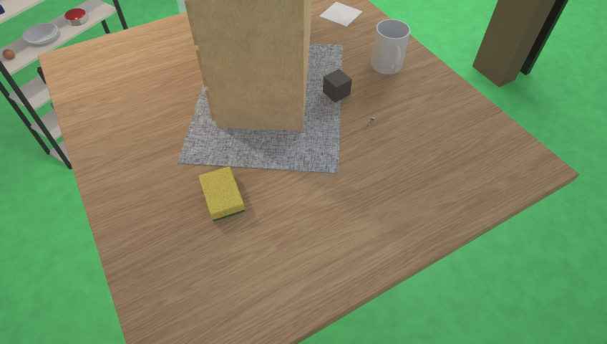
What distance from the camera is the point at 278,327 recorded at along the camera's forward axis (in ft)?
2.349

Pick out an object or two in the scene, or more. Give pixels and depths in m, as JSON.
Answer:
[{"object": "mug", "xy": [389, 46], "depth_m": 1.050}, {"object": "sponge", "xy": [221, 193], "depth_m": 0.848}, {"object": "block", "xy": [336, 85], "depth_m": 1.010}, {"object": "tile", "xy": [341, 13], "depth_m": 1.280}]

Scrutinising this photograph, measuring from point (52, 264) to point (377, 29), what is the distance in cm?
156.2

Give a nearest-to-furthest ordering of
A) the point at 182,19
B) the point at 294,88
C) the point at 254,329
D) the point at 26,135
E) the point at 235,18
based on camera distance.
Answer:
the point at 254,329 < the point at 235,18 < the point at 294,88 < the point at 182,19 < the point at 26,135

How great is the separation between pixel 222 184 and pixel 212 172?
0.038 meters

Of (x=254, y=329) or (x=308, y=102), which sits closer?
(x=254, y=329)

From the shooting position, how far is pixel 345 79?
1.022 metres

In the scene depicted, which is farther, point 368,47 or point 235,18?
point 368,47

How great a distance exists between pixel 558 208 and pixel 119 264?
1.861m

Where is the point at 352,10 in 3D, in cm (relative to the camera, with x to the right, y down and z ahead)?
(14.8, -48.8, 129.2)

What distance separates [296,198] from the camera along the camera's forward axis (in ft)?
2.872

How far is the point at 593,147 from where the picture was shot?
7.002ft

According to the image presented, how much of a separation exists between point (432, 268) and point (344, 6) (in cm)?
106.9

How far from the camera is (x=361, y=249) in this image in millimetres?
805

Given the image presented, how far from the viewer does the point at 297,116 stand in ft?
3.117

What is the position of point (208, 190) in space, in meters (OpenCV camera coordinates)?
(-0.190, 0.036, 0.853)

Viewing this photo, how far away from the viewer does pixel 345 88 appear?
1032 millimetres

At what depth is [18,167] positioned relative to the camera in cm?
204.2
